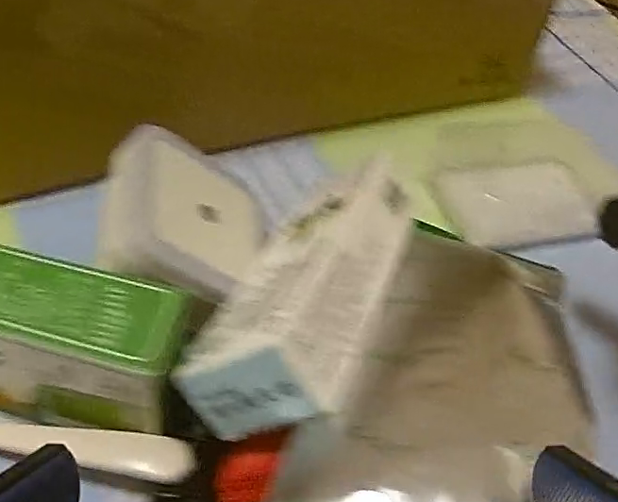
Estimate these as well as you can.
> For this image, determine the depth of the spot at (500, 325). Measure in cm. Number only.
19.5
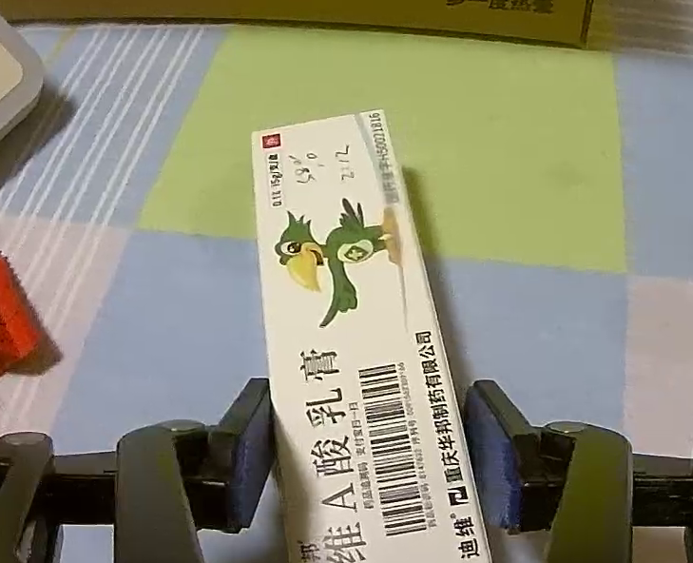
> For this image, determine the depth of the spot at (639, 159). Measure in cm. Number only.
20.7
